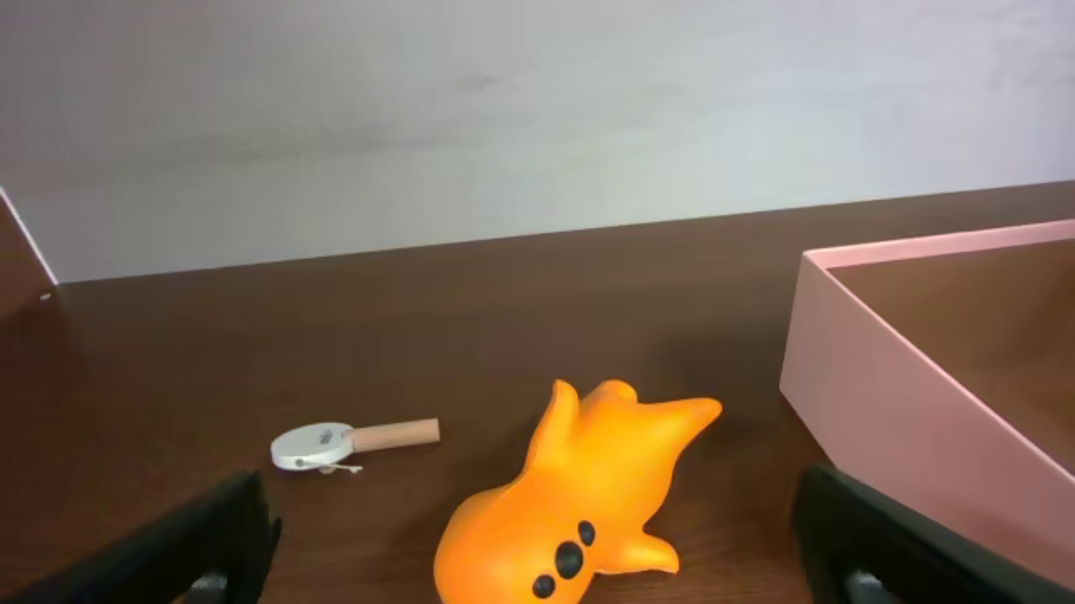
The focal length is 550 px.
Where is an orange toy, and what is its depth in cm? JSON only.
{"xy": [543, 531], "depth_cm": 21.4}
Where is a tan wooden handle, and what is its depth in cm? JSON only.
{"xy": [409, 433], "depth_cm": 34.1}
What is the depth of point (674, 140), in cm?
57.6
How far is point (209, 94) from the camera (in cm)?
53.6
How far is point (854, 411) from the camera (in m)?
0.282
